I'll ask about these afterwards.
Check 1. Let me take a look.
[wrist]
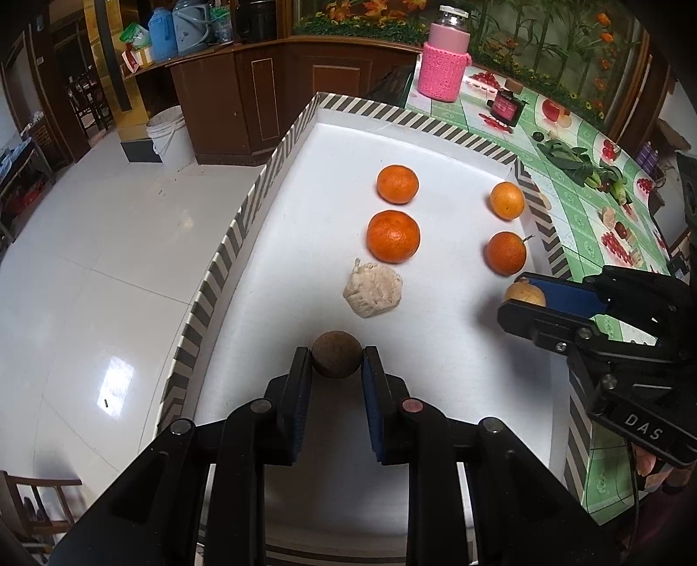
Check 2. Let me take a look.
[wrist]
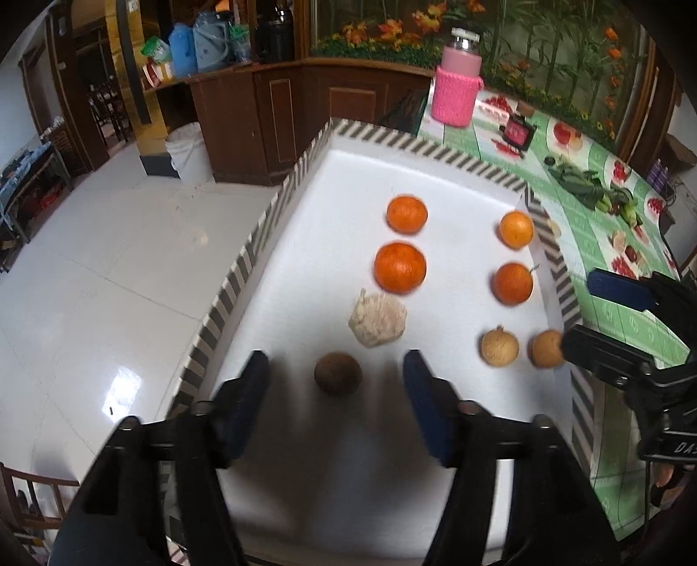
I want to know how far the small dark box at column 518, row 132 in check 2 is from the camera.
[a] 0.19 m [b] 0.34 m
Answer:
[b] 0.34 m
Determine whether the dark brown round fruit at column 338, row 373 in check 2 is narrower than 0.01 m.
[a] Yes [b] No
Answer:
[b] No
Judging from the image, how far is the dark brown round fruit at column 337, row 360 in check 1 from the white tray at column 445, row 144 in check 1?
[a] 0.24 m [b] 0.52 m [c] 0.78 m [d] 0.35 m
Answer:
[a] 0.24 m
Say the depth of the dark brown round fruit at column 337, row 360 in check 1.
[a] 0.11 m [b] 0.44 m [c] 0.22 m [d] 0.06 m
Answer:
[a] 0.11 m
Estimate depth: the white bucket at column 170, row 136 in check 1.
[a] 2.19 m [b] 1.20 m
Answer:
[b] 1.20 m
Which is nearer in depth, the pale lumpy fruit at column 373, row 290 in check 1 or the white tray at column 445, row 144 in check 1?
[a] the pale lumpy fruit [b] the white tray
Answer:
[a] the pale lumpy fruit
